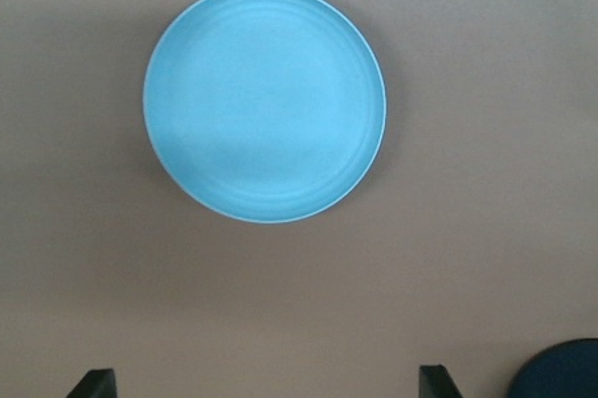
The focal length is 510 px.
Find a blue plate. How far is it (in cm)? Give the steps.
Position in the image: (263, 105)
Edge pixels: (143, 103), (385, 103)
Apparent size = 385 - 143 = 242 px
True size ≈ 20.6 cm
Depth = focal length × true size / apparent size = 510 × 20.6 / 242 = 43.4 cm
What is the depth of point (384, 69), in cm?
42.7
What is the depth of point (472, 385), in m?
0.537
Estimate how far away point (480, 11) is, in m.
0.406
